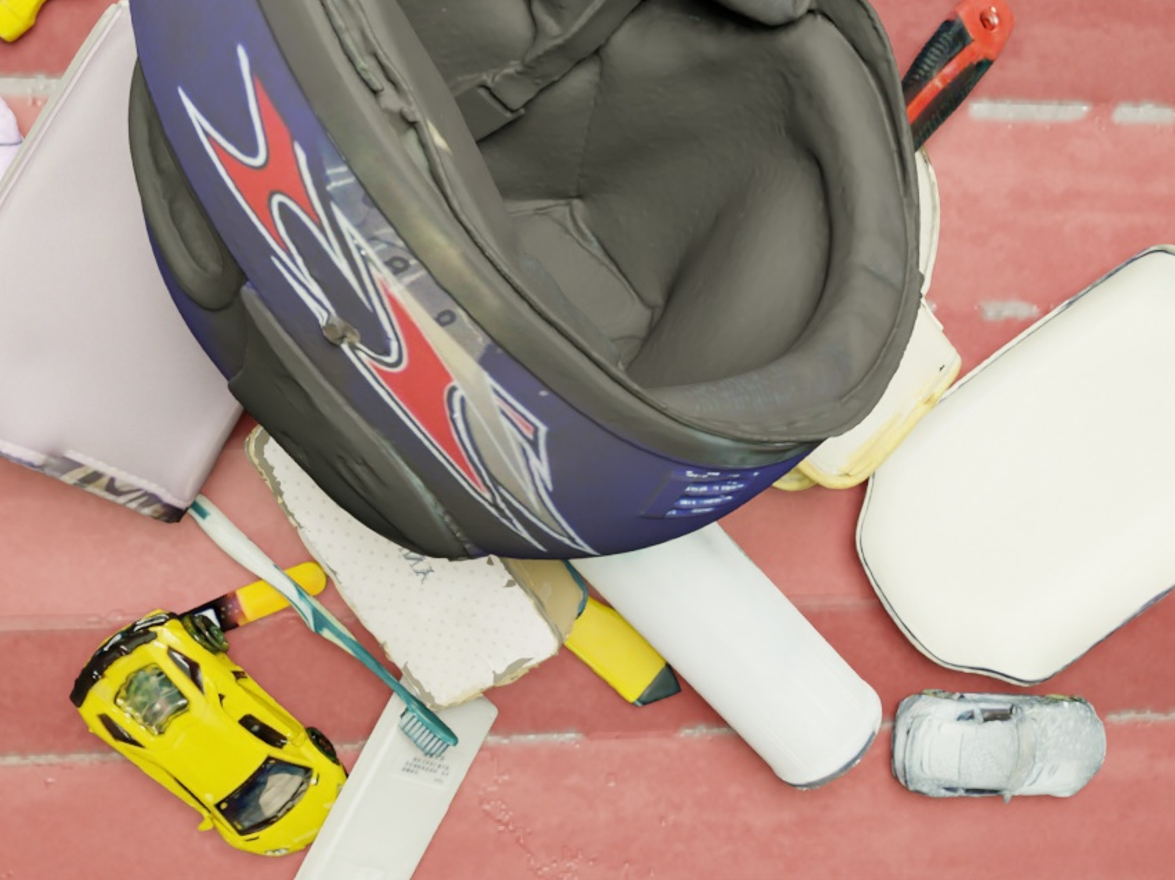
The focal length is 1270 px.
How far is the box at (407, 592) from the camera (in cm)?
61.0
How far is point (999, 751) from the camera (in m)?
0.663
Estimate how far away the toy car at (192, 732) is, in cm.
62.2
